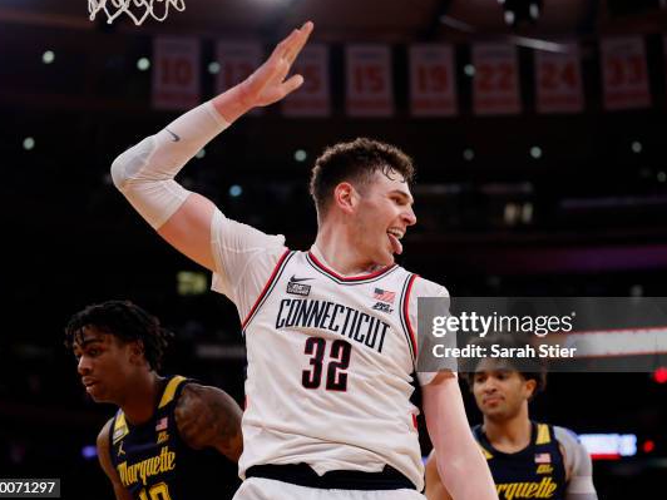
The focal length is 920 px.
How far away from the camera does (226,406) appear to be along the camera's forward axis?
4.59 meters

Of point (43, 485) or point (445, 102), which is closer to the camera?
point (43, 485)

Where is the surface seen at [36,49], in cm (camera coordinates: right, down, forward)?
(-629, -426, 1971)

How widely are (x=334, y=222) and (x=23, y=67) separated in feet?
57.7

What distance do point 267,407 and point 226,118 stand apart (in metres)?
1.06

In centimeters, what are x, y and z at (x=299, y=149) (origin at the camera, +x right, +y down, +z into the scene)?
(-85, -248, 2289)

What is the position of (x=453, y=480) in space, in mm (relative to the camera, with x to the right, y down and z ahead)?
(396, 762, 3047)

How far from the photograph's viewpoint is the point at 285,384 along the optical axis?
3.05 metres

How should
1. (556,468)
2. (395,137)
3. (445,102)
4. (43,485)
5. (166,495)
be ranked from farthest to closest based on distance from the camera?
(395,137)
(445,102)
(43,485)
(556,468)
(166,495)

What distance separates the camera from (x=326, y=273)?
3.25 meters

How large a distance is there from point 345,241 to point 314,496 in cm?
96

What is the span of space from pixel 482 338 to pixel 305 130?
1671 cm

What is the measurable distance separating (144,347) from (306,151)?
1792cm

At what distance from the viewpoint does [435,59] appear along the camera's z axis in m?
18.7

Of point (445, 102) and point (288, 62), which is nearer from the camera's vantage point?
point (288, 62)

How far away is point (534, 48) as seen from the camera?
1889cm

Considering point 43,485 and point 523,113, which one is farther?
point 523,113

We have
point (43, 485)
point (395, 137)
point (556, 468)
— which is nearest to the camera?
point (556, 468)

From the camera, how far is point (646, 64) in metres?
18.0

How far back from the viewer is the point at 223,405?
4608mm

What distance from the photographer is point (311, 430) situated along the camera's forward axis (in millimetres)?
2934

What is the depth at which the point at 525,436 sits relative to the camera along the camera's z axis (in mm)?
5607

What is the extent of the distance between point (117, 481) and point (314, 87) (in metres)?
13.9
